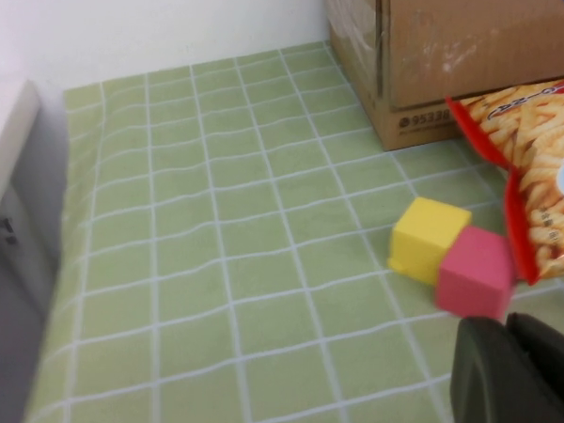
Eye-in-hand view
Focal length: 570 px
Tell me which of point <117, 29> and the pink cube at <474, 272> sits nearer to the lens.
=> pink cube at <474, 272>
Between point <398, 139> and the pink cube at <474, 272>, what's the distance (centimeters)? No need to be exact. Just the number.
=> 17
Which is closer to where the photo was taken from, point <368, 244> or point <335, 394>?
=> point <335, 394>
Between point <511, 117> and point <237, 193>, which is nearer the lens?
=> point <511, 117>
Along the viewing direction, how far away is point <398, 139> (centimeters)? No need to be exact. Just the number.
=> 46
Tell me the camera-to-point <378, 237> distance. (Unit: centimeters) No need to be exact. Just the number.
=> 40
